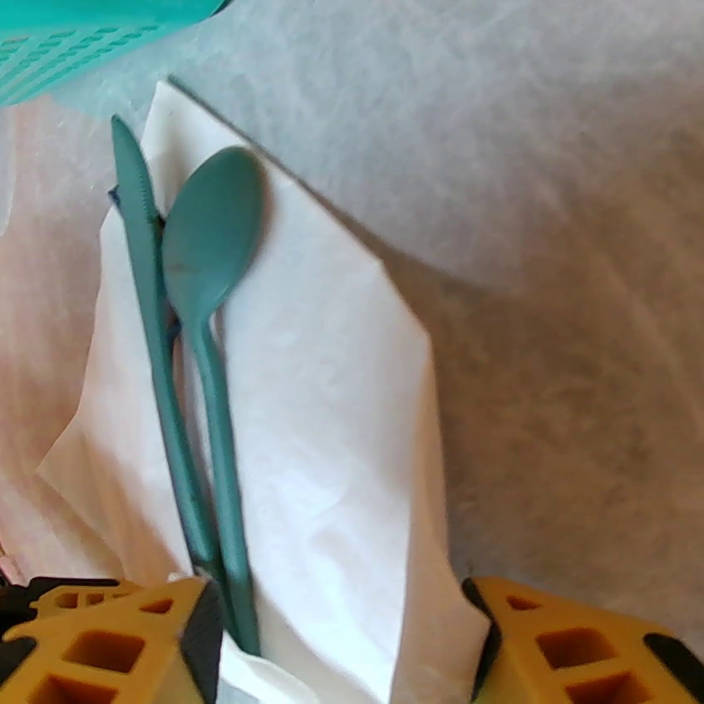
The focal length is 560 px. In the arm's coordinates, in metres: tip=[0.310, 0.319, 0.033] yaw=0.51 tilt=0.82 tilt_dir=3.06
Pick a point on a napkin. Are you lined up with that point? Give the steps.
Napkin: at (365, 613)
Spot straight below the gripper: (428, 533)
Gap right in the picture ≈ -0.016 m
Gap up in the picture ≈ -0.029 m
Picture right, in the arm's axes = (cos(yaw), sin(yaw)) = (cos(0.51), sin(0.51)) = (0.873, 0.488)
Picture up, in the arm's axes = (-sin(yaw), cos(yaw)) = (-0.488, 0.873)
Move = gap right × picture right + gap up × picture up = -0.016 × (0.873, 0.488) + (-0.029) × (-0.488, 0.873) = (0.000, -0.033) m
Goal = tip + move = (0.310, 0.319) + (0.000, -0.033) = (0.310, 0.286) m
Length of the move = √(0.000² + (-0.033)²) = 0.033 m
Lined up (within 0.02 m)? 0.033 ≥ 0.02, so no
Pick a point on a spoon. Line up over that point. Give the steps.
Spoon: at (214, 226)
Spot straight below the gripper: (428, 533)
Gap right in the picture ≈ -0.054 m
Gap up in the picture ≈ 0.067 m
Picture right, in the arm's axes = (cos(yaw), sin(yaw)) = (cos(0.51), sin(0.51)) = (0.873, 0.488)
Picture up, in the arm's axes = (-sin(yaw), cos(yaw)) = (-0.488, 0.873)
Move = gap right × picture right + gap up × picture up = -0.054 × (0.873, 0.488) + 0.067 × (-0.488, 0.873) = (-0.080, 0.032) m
Goal = tip + move = (0.310, 0.319) + (-0.080, 0.032) = (0.230, 0.351) m
Length of the move = √((-0.080)² + 0.032²) = 0.086 m
Already lined up (within 0.02 m)? 0.086 ≥ 0.02, so no
